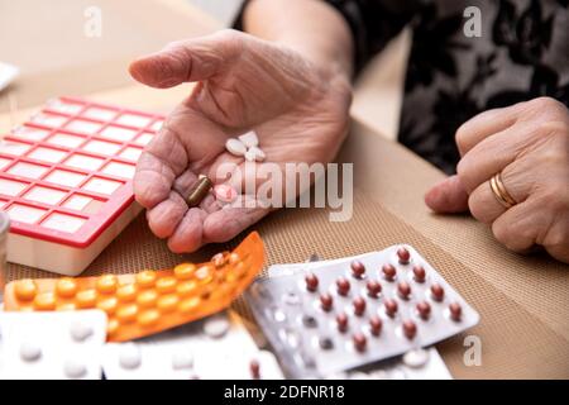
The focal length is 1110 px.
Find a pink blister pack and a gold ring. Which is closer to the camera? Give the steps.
Pink blister pack: at (357, 311), depth ~ 49.0 cm
Gold ring: at (501, 191), depth ~ 55.5 cm
Comparison: 49.0 < 55.5
Closer to the camera: pink blister pack
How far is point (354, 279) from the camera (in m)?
0.51
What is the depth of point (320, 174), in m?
0.62
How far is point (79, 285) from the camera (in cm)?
51.0
